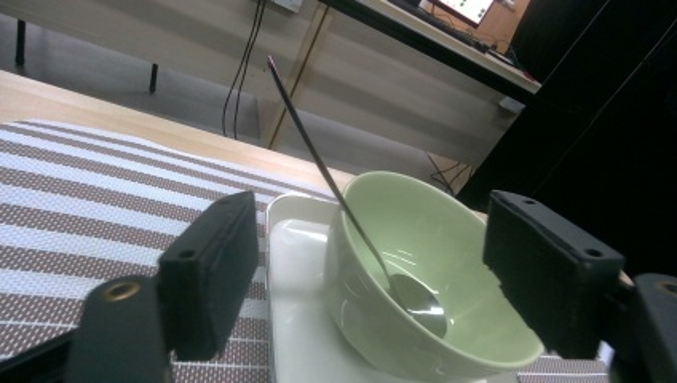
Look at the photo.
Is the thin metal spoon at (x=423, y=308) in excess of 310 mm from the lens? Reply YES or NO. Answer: NO
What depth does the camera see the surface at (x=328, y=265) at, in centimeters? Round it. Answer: 17 cm
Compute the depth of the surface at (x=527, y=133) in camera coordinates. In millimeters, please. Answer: 1226 mm
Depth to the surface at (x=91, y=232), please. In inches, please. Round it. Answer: 7 in
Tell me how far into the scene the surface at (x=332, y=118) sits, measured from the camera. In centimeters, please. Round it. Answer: 151 cm
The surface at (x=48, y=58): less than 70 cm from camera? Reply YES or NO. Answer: NO
